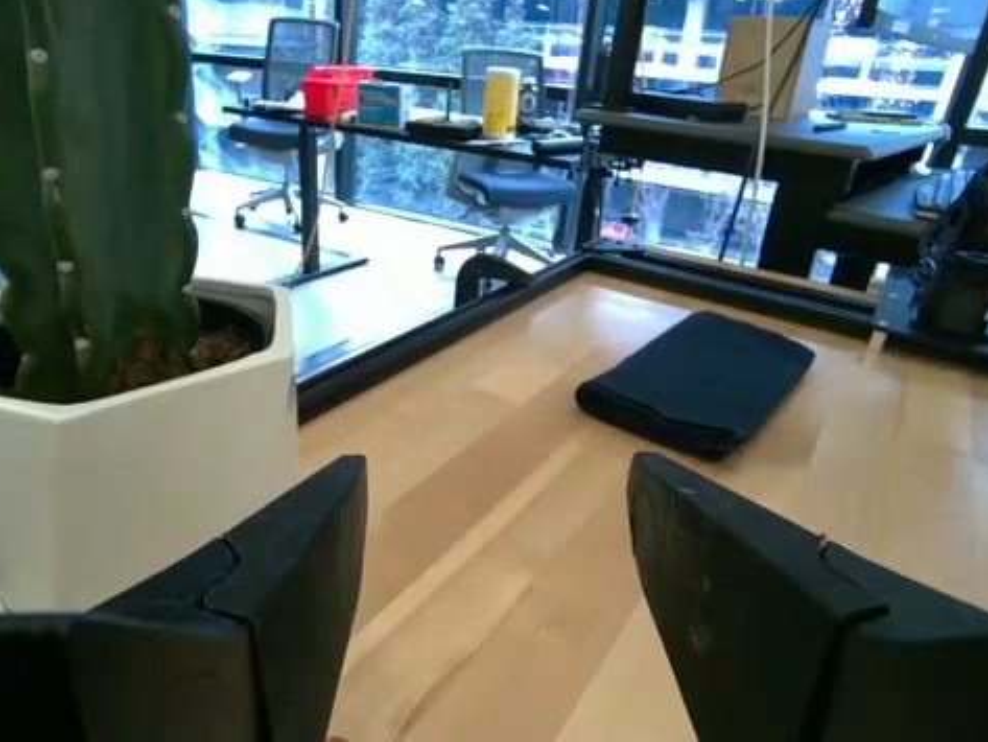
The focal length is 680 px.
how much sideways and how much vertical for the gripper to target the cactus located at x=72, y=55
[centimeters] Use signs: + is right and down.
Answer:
[-11.5, -7.5]
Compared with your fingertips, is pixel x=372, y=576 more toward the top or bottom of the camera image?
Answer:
bottom
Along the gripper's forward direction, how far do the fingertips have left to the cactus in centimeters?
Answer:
11.3
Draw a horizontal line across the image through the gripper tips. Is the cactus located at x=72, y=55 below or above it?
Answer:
above
